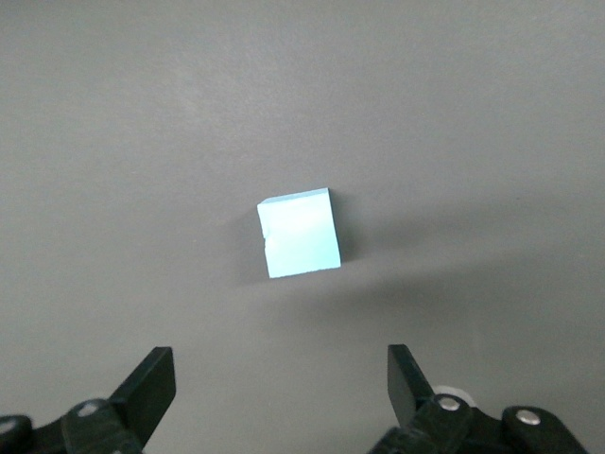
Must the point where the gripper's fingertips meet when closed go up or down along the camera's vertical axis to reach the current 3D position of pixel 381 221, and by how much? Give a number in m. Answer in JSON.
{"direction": "up", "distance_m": 0.071}

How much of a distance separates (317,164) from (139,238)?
18.7cm

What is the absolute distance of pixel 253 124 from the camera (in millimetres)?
332

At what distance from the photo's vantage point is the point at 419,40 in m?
0.314

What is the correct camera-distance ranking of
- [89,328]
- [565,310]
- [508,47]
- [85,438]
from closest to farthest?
[85,438] < [508,47] < [565,310] < [89,328]

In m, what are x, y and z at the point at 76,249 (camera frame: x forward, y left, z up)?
(0.360, 0.227, -0.018)

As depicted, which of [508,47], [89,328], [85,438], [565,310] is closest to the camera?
[85,438]

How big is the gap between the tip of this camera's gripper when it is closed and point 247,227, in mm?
201

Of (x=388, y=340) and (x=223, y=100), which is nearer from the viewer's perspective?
(x=223, y=100)

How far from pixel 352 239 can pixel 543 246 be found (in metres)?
0.179

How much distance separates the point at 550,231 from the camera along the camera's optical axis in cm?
33.8

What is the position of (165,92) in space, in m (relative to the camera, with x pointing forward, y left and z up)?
(0.331, 0.127, 0.126)

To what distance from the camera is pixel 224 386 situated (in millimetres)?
379

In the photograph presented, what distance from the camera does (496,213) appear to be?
1.105 ft

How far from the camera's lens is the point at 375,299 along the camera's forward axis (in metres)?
0.356

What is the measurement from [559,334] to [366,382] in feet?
0.636

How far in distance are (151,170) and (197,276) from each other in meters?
0.110

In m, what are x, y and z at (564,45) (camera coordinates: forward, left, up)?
(0.310, -0.221, 0.158)

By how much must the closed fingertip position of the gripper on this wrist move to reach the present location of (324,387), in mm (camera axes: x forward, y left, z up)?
(210, -30, -98)

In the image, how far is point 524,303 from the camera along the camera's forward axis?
0.350 m

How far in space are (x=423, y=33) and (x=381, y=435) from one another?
1.283 feet

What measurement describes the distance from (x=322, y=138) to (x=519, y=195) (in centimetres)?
18.7

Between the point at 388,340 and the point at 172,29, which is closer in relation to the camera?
the point at 172,29

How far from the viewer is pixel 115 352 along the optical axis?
377 millimetres

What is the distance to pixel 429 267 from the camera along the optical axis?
1.142ft

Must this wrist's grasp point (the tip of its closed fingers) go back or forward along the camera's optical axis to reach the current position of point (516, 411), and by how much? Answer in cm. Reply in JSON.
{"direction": "back", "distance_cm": 6.4}
